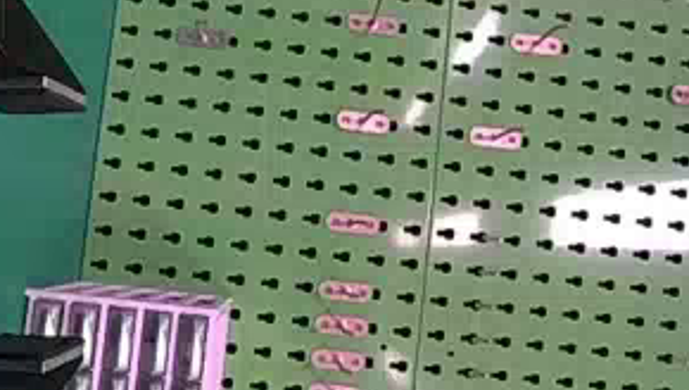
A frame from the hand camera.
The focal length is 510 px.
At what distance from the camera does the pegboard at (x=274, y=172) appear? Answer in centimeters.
75.1 centimeters.
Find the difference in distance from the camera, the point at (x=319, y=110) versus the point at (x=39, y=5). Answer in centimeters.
23.8 centimeters.
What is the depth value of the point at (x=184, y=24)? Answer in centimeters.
75.8 centimeters.
